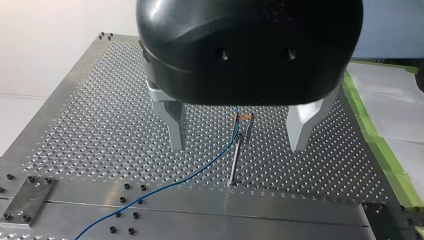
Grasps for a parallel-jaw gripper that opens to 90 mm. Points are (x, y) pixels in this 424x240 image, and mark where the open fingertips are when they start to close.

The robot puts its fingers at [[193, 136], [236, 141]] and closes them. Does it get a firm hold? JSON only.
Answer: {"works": false, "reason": "misses"}

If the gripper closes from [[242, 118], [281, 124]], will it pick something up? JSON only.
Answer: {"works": false, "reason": "misses"}

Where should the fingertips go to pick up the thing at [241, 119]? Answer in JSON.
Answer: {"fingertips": [[227, 126], [257, 132]]}

